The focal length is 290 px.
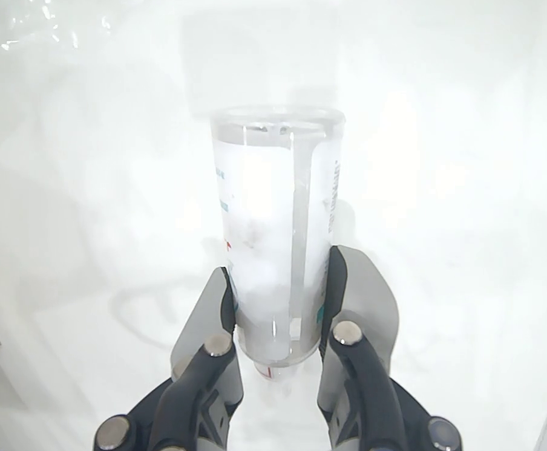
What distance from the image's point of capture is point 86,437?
26.1 centimetres

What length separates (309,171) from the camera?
0.266 feet

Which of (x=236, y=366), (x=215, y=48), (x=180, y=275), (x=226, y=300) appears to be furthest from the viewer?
(x=180, y=275)

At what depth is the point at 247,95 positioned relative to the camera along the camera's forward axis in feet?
0.455

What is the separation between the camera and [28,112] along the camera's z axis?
16.3cm

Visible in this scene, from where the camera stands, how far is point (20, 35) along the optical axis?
5.87 inches

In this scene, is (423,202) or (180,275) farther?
(180,275)

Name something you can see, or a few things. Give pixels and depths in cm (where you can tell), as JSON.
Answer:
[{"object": "bench", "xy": [458, 120], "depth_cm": 12.3}, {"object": "clear bottle", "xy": [277, 197]}]

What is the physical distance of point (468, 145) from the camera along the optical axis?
0.125 meters

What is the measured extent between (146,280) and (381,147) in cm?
15.6

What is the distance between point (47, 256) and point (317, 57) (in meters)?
0.202

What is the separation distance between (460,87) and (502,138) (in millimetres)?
29

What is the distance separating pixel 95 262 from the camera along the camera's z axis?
7.42 inches

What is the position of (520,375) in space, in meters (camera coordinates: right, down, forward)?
(0.149, 0.090, 0.154)

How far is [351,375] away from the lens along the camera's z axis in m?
0.073

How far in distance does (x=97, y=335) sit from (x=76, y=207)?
0.322 ft

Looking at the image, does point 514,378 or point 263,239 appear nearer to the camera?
point 263,239

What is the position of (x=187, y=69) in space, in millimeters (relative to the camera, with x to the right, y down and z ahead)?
(-40, -70, 140)
